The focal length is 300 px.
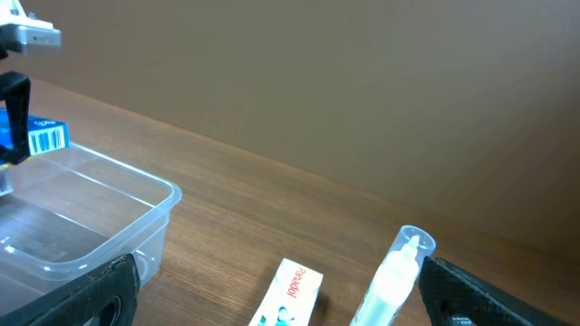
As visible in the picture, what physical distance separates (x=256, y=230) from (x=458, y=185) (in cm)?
41.8

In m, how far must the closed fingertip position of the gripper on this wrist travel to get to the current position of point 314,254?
0.330

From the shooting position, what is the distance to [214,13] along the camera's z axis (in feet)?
1.832

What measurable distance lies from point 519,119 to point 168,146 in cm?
64.9

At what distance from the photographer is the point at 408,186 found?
0.604 metres

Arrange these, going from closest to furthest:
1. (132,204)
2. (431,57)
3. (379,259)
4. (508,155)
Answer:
(132,204) → (379,259) → (431,57) → (508,155)

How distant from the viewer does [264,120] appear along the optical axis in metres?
0.620

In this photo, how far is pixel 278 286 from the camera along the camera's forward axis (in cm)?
30.5

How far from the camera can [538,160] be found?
53.0 centimetres

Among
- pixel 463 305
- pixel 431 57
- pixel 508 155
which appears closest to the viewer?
pixel 463 305

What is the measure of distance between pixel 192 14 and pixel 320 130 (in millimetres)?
338

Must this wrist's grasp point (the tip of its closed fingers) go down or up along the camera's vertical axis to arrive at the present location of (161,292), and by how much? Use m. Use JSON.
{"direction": "down", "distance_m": 0.096}

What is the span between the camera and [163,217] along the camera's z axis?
262mm

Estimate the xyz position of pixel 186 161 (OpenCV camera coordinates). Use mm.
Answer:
(-188, -1, 547)

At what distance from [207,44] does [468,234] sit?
2.096ft

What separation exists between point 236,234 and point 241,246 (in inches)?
0.91

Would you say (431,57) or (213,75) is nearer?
(431,57)

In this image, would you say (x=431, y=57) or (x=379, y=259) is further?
(x=431, y=57)

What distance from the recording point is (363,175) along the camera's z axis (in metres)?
0.617

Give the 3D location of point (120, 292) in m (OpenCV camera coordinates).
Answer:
(-0.048, 0.037, 0.083)

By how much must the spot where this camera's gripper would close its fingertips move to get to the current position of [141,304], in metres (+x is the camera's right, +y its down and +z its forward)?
(-0.138, 0.101, 0.182)

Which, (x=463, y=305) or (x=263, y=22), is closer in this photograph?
(x=463, y=305)

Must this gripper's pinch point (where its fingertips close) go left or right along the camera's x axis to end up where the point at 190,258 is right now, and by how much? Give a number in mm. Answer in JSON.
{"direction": "left", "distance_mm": 113}

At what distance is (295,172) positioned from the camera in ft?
2.066

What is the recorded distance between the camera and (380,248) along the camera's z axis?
18.13 inches

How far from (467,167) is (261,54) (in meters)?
0.452

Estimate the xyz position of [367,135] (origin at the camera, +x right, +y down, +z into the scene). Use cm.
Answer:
(15.9, -5.3, 58.2)
